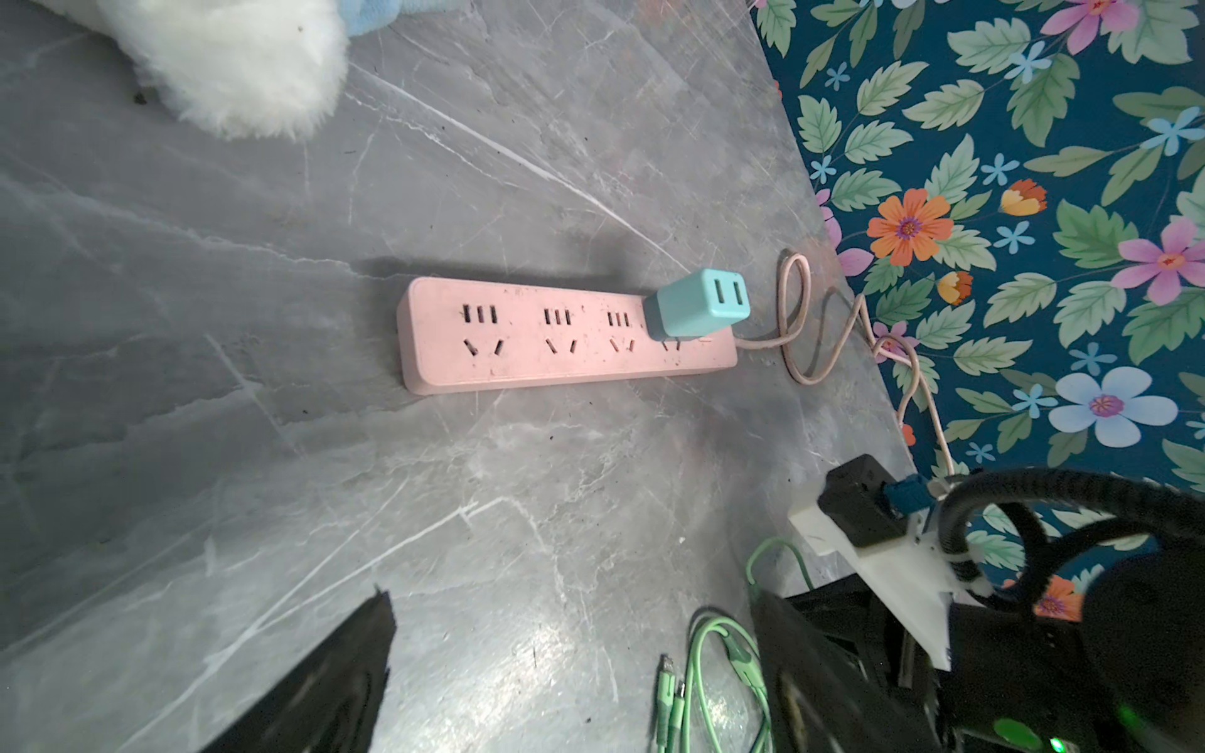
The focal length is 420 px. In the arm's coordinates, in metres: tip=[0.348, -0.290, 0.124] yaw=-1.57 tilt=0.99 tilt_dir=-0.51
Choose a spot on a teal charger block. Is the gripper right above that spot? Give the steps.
Teal charger block: pixel (705, 302)
Where the gripper would land: (428, 583)
Offset right in the image: about 0.103 m
Offset up in the image: about 0.125 m
Image right, in the arm's axes = (cos(yaw), sin(yaw)) = (cos(-1.57), sin(-1.57)) = (0.001, -1.000)
Image up, in the arm's axes = (-sin(yaw), cos(yaw)) = (1.000, 0.001)
Move = offset right * image right + offset up * image up = 0.103 * (0.001, -1.000) + 0.125 * (1.000, 0.001) = (0.125, -0.103) m
New position = tip + move = (0.348, -0.290) + (0.125, -0.103) = (0.473, -0.393) m
Distance to move = sqrt(0.125^2 + (-0.103)^2) = 0.162 m
Lined up (within 0.02 m)? 0.162 >= 0.02, so no
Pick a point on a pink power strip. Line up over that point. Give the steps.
Pink power strip: pixel (487, 336)
Where the gripper would land: (428, 583)
Offset right in the image: about 0.003 m
Offset up in the image: about 0.096 m
Image right, in the arm's axes = (cos(yaw), sin(yaw)) = (cos(-1.57), sin(-1.57)) = (0.001, -1.000)
Image up, in the arm's axes = (-sin(yaw), cos(yaw)) = (1.000, 0.001)
Move = offset right * image right + offset up * image up = 0.003 * (0.001, -1.000) + 0.096 * (1.000, 0.001) = (0.096, -0.003) m
New position = tip + move = (0.348, -0.290) + (0.096, -0.003) = (0.444, -0.293) m
Distance to move = sqrt(0.096^2 + (-0.003)^2) = 0.096 m
Already lined up (within 0.02 m)? 0.096 >= 0.02, so no
